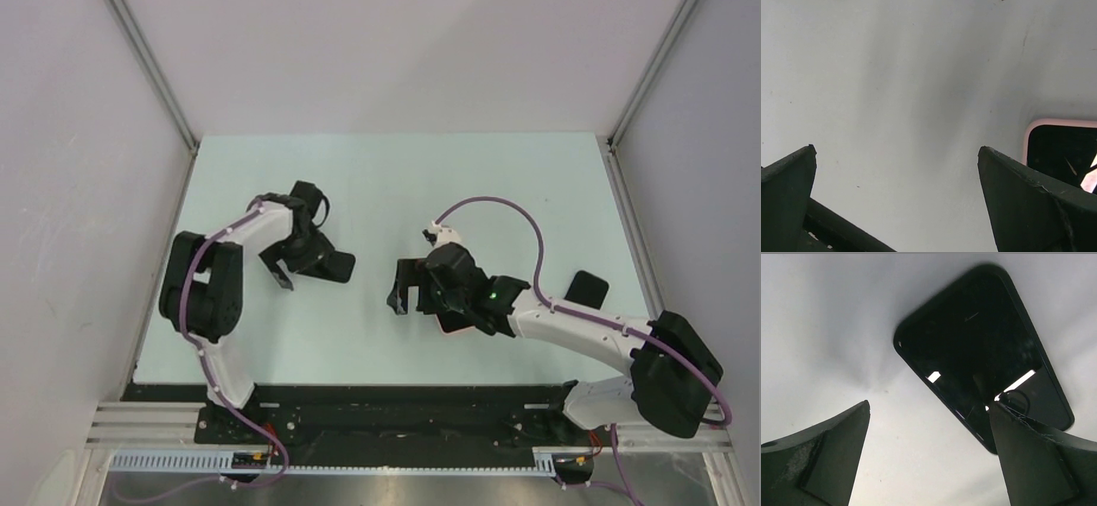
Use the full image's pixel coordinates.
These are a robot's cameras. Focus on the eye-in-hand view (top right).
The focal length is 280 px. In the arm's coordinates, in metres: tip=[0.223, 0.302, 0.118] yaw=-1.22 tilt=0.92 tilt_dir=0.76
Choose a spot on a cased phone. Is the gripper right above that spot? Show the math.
Cased phone: pixel (1060, 152)
Going straight down, the gripper lands at: (954, 132)
Error right in the picture ≈ 0.080 m
Error up in the picture ≈ -0.010 m
Picture right, in the arm's axes = (cos(yaw), sin(yaw)) = (cos(-1.22), sin(-1.22)) = (0.344, -0.939)
Picture up, in the arm's axes = (-sin(yaw), cos(yaw)) = (0.939, 0.344)
Move = error right × picture right + error up × picture up = 0.080 × (0.344, -0.939) + (-0.010) × (0.939, 0.344) = (0.018, -0.079) m
Goal = tip + move = (0.223, 0.302) + (0.018, -0.079) = (0.241, 0.223) m
Distance to move = √(0.018² + (-0.079)²) = 0.081 m
Lined up (within 0.02 m)? 0.081 ≥ 0.02, so no
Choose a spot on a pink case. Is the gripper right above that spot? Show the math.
Pink case: pixel (1067, 122)
Going straight down, the gripper lands at: (954, 132)
Error right in the picture ≈ 0.085 m
Error up in the picture ≈ 0.011 m
Picture right, in the arm's axes = (cos(yaw), sin(yaw)) = (cos(-1.22), sin(-1.22)) = (0.344, -0.939)
Picture up, in the arm's axes = (-sin(yaw), cos(yaw)) = (0.939, 0.344)
Move = error right × picture right + error up × picture up = 0.085 × (0.344, -0.939) + 0.011 × (0.939, 0.344) = (0.040, -0.076) m
Goal = tip + move = (0.223, 0.302) + (0.040, -0.076) = (0.263, 0.226) m
Distance to move = √(0.040² + (-0.076)²) = 0.086 m
Lined up (within 0.02 m)? 0.086 ≥ 0.02, so no
